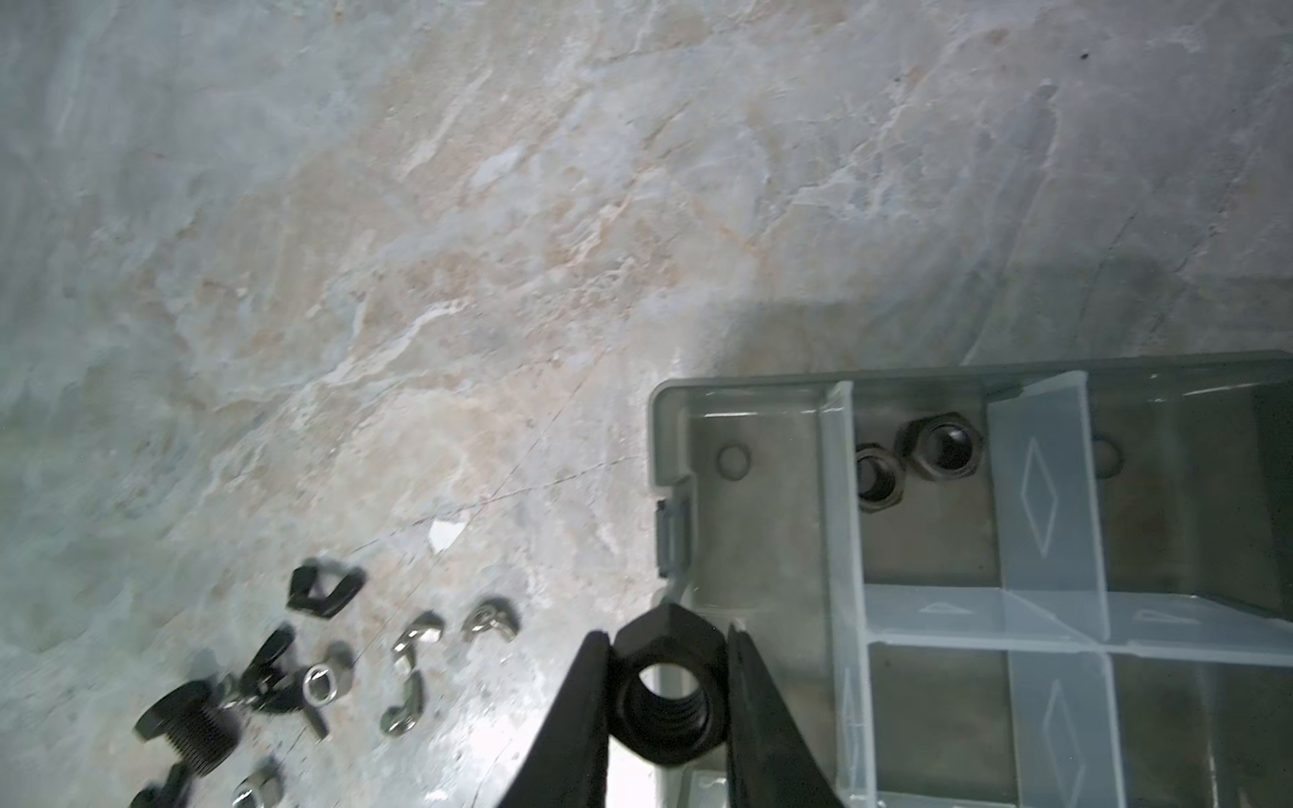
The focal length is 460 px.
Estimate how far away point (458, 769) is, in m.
0.212
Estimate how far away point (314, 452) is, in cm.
24.5
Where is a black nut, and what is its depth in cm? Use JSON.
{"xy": [671, 730], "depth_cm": 8.5}
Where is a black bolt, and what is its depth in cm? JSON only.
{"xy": [182, 716], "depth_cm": 22.6}
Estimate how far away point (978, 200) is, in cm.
20.1
